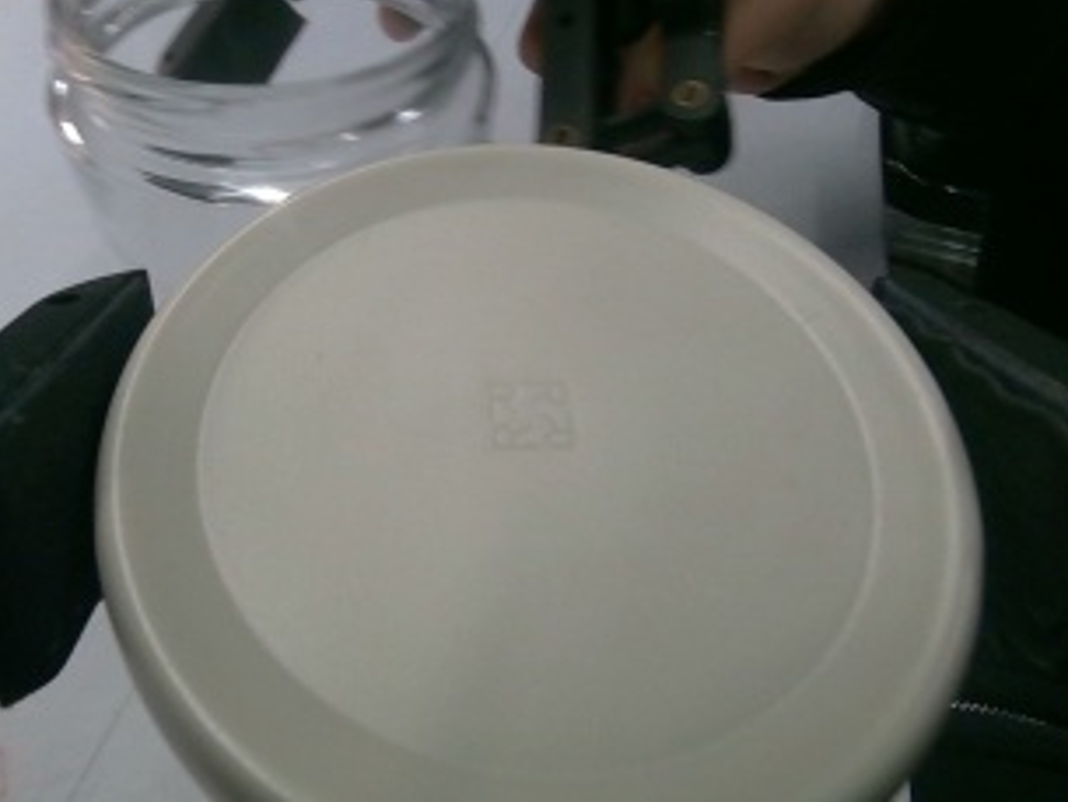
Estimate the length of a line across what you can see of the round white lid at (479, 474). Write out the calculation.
Real span ≈ 8.1 cm
Edge pixels: (103, 474), (968, 474)
Apparent span = 968 − 103 = 865 px
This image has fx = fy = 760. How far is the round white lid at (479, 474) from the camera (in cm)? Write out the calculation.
Distance = focal length × real span ÷ apparent span = 760 × 8.1 ÷ 865 = 7.1 cm
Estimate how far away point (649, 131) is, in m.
0.184
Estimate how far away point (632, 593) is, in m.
0.066
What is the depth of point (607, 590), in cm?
6.6
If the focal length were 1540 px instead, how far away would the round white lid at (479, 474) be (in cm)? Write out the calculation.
Distance = focal length × real span ÷ apparent span = 1540 × 8.1 ÷ 865 = 14.4 cm
